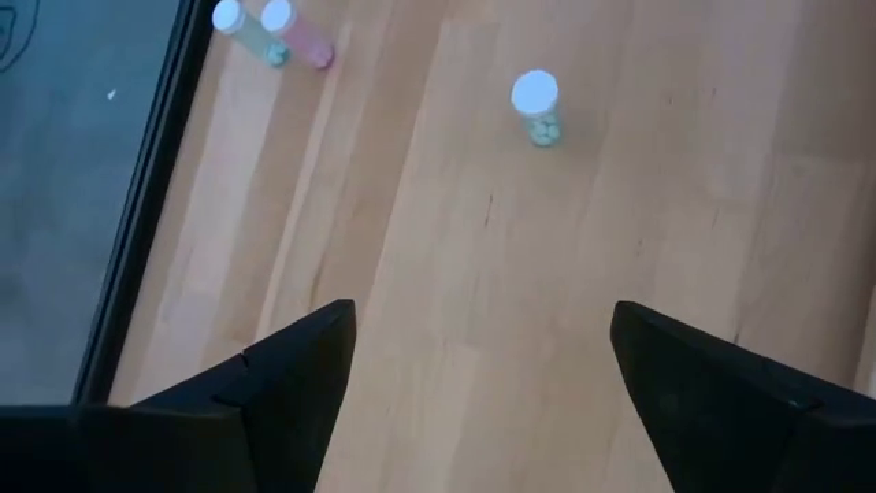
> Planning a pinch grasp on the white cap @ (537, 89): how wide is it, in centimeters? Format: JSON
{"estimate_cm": 3}
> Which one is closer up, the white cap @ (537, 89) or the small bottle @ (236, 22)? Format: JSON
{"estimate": "white cap"}
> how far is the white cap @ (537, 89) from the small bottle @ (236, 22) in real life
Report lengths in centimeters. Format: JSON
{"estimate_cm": 25}
